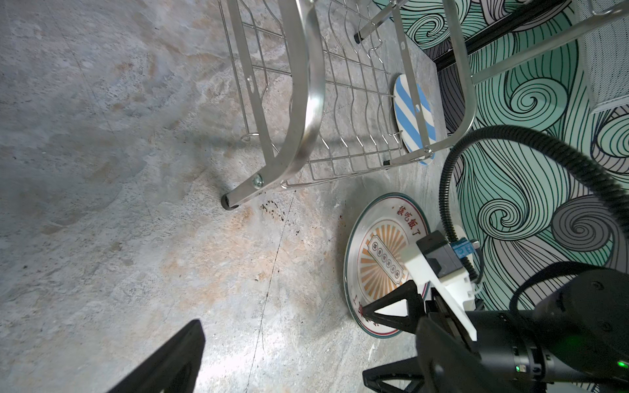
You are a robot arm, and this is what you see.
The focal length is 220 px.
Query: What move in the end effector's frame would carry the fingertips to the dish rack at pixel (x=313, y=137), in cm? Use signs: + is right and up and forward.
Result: (0.3, 6.4, 5.5)
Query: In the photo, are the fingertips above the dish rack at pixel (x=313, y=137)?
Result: no
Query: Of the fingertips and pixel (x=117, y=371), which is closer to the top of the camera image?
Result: the fingertips
